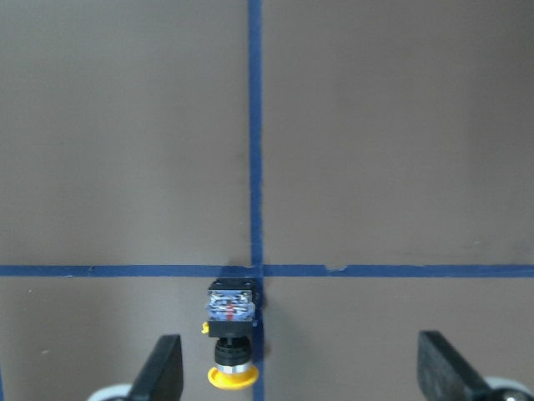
For alignment with the yellow cap at (223,380), what lateral step should the arm take? Reply in plain English.
Answer: Centering the tool tip on the yellow cap at (223,380) calls for a sideways translation of 2.1 in left.
How far is the yellow cap at (223,380) beyond where the jaws currently end, along the gripper axis? Reply in plain English.
Answer: The along-axis distance from the fingertips to the yellow cap at (223,380) works out to 6.3 in.
camera image wise should i go up or down to be aiming at the yellow cap at (223,380)
Reply in plain English.
Answer: In the wrist camera image, pointing straight at the yellow cap at (223,380) requires the gripper to move down.
